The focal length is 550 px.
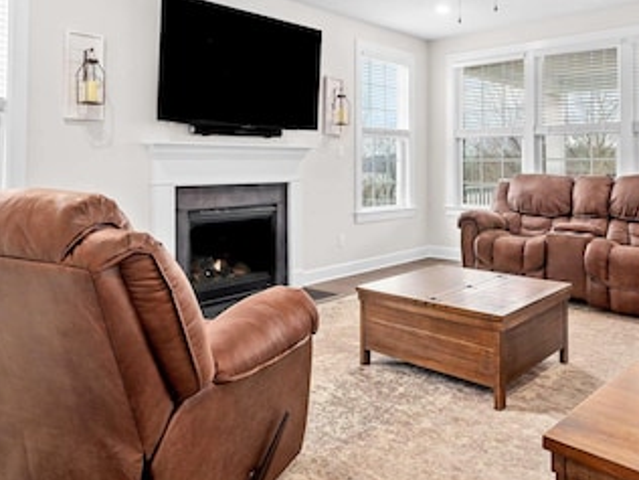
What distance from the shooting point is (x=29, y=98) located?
3558 mm

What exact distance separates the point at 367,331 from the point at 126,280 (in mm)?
2072

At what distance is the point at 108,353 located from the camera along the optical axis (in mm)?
1260

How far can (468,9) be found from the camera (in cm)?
527

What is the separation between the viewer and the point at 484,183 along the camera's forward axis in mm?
6444

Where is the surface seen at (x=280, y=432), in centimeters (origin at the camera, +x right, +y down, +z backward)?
(-12, 63, -190)

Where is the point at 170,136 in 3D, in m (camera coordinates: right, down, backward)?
(-1.14, -0.81, -4.31)

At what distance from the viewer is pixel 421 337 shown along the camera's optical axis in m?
2.90

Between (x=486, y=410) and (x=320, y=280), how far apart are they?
3006 millimetres

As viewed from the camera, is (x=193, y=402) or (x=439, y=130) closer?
(x=193, y=402)

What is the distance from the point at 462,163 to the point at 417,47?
1.49 metres

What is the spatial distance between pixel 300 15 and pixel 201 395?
4432mm

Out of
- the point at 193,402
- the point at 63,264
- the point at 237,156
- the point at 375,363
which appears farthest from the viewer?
the point at 237,156

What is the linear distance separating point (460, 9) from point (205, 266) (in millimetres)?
3454

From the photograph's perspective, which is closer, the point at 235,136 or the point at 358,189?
the point at 235,136

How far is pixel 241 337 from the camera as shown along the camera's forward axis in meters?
1.63

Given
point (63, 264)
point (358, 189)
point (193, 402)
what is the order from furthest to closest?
point (358, 189) → point (193, 402) → point (63, 264)

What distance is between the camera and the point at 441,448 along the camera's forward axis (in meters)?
2.27

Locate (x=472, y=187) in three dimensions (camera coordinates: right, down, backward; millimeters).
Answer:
(1850, -644, -6555)

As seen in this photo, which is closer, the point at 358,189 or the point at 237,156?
the point at 237,156

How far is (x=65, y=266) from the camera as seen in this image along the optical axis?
1.20 m

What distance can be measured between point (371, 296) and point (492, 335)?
736 millimetres

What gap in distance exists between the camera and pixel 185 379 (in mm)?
1381
